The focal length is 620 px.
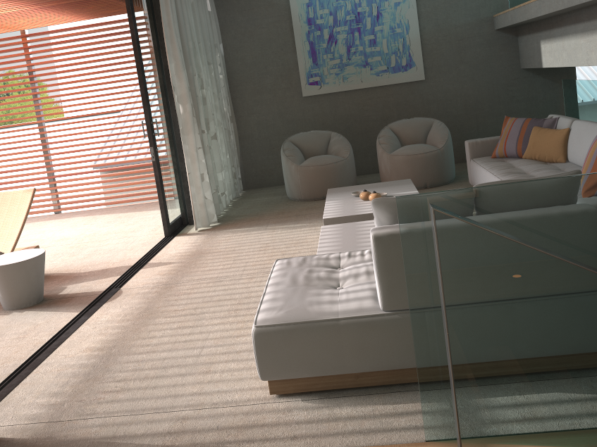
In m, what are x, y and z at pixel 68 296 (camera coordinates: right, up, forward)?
(-1.88, -0.60, 5.17)

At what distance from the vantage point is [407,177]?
289 inches

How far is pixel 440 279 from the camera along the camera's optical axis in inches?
84.5

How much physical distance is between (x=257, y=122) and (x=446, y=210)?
6.96m

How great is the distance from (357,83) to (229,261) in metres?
4.15

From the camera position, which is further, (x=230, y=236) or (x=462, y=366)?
(x=230, y=236)

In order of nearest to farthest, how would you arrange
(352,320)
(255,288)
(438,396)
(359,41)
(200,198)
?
(438,396) < (352,320) < (255,288) < (200,198) < (359,41)

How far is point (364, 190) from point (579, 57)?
2665 millimetres

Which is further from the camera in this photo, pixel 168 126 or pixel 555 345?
pixel 168 126

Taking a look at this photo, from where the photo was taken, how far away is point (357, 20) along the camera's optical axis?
27.6 ft

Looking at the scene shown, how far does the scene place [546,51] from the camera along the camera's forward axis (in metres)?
7.25

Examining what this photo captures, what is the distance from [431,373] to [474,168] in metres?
4.20

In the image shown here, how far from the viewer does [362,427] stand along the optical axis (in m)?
2.70

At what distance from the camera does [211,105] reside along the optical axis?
7625 mm

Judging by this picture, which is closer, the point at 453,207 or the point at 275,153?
the point at 453,207

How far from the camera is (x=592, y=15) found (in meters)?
5.77

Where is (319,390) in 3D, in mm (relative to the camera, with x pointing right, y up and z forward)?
(98, -774, 3014)

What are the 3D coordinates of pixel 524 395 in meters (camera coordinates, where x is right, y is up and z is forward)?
(0.86, -0.65, 2.46)

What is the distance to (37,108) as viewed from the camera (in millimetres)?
9172

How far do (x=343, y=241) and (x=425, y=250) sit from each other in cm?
228

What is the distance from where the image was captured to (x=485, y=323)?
7.90 ft

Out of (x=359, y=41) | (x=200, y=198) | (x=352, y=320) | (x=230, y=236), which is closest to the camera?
(x=352, y=320)

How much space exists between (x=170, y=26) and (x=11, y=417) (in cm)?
440
